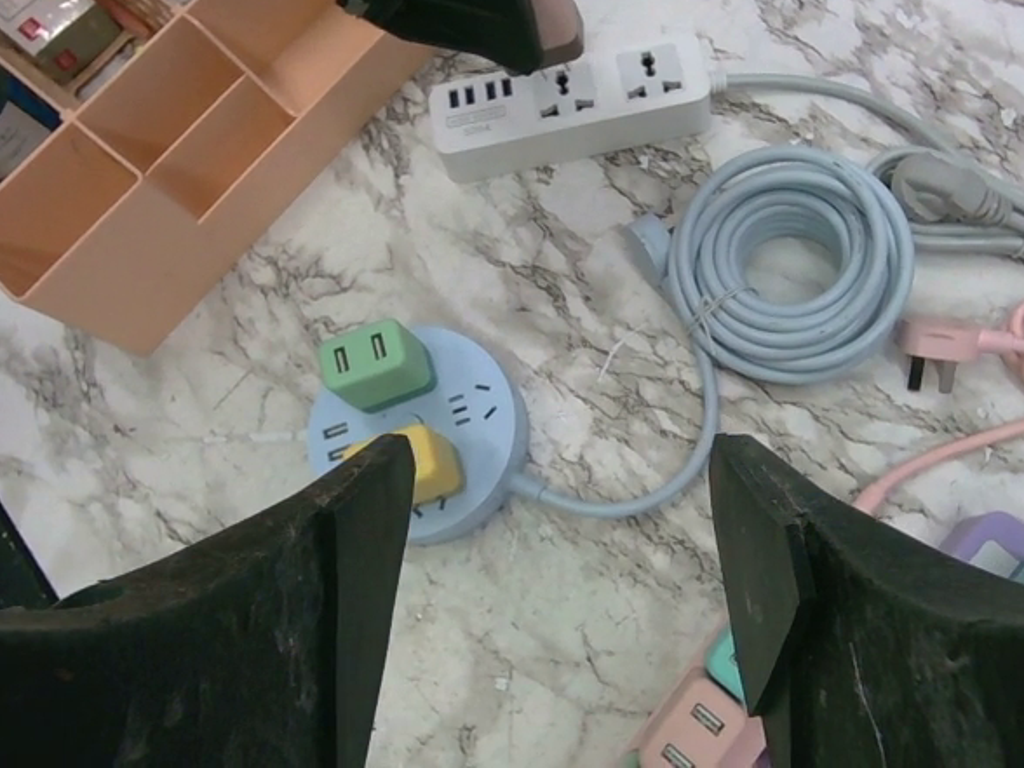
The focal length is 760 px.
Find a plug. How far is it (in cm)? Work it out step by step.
Location: (937, 340)
Edges: (907, 354), (978, 358)
Size in the image = √((978 − 907)² + (358 − 354)²) = 71 px
Real size ≈ 3.3 cm
Depth = focal length × real size / size in the image = 760 × 3.3 / 71 = 35.3 cm
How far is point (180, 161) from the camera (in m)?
0.408
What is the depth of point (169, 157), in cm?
40.3
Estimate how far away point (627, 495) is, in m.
0.378
